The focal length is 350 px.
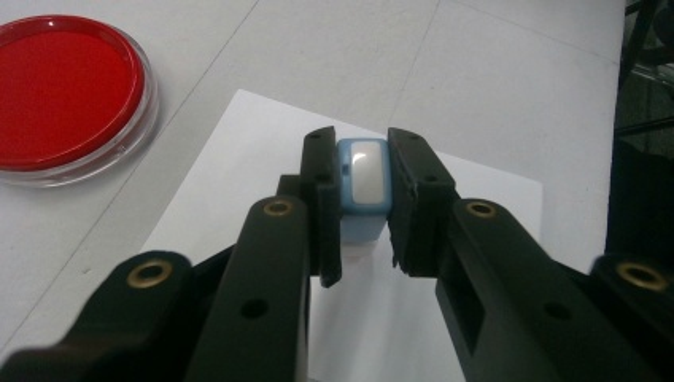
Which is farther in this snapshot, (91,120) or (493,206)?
(91,120)

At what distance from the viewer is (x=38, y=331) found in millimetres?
119

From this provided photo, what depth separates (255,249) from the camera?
6.7 centimetres

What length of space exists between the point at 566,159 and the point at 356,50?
117 mm

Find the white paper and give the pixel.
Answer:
[477, 191]

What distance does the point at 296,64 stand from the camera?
0.567 ft

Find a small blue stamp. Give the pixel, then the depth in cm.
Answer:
(363, 185), 10.3 cm

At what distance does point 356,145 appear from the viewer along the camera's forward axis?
0.356ft

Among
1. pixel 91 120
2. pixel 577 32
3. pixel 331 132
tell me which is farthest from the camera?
pixel 577 32

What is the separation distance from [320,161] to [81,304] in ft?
0.340

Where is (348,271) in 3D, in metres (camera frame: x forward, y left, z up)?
(0.136, -0.005, -0.032)

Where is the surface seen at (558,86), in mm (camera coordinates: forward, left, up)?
(183, -119, 56)

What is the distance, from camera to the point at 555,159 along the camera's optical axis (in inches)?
6.51

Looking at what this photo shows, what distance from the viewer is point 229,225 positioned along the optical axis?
0.449 feet

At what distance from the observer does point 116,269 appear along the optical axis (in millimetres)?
62

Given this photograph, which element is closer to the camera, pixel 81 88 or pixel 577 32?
pixel 81 88

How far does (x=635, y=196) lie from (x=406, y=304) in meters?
0.271

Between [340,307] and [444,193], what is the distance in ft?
0.225

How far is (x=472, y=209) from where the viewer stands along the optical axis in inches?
3.20
